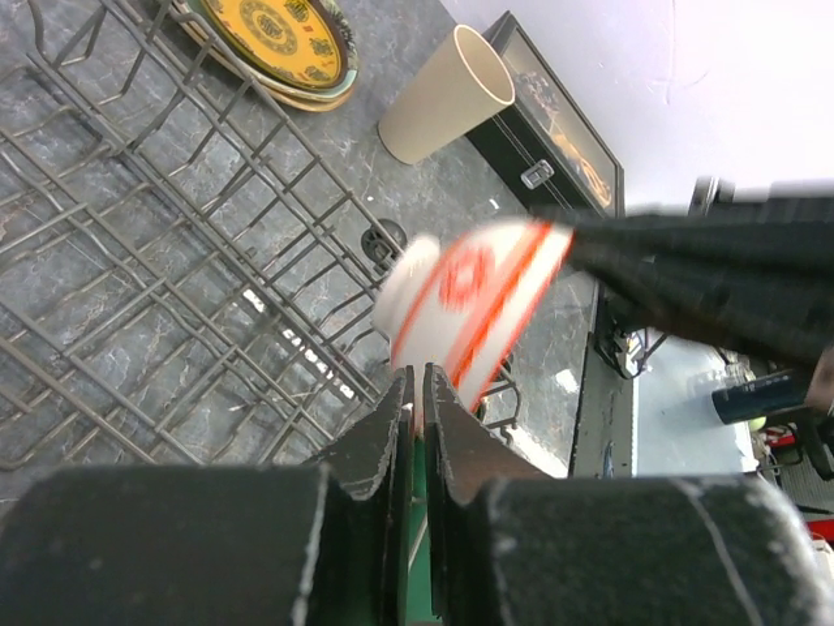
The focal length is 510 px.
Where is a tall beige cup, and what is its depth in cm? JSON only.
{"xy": [461, 85], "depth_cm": 46.4}
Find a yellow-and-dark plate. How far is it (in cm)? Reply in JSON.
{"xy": [291, 38], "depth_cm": 46.0}
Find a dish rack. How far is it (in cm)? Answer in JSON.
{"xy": [192, 266], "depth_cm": 33.4}
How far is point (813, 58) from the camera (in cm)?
75.8
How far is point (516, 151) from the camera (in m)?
0.684
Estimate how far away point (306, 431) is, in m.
0.349
